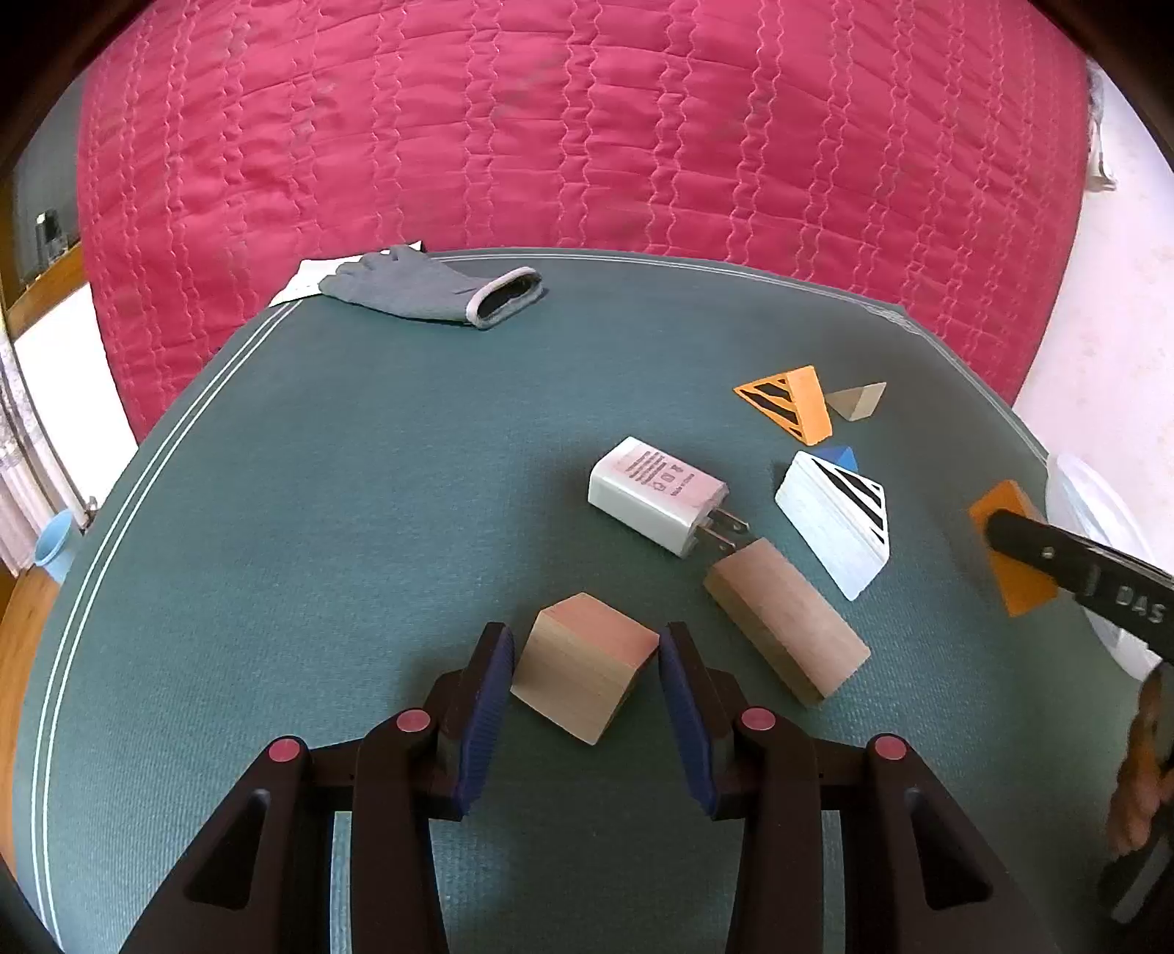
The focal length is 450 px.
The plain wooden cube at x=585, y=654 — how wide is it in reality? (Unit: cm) 2.9 cm
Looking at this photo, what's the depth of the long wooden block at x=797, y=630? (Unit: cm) 13.0 cm
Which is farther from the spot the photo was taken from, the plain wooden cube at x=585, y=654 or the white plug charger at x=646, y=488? the white plug charger
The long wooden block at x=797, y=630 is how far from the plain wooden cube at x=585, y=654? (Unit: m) 0.071 m
